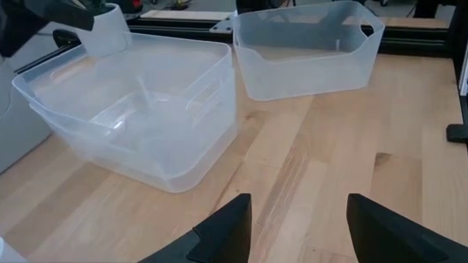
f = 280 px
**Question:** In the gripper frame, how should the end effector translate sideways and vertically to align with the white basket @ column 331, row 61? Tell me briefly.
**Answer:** Go 6.8 centimetres right and 5.0 centimetres up.

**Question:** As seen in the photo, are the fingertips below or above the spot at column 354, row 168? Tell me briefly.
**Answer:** In the photo, the fingertips are below the spot at column 354, row 168.

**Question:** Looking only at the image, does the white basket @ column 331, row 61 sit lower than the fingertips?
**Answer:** No.

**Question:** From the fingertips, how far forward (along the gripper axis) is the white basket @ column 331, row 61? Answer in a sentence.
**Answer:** To be level with the white basket @ column 331, row 61, the gripper must still advance 29.3 centimetres.

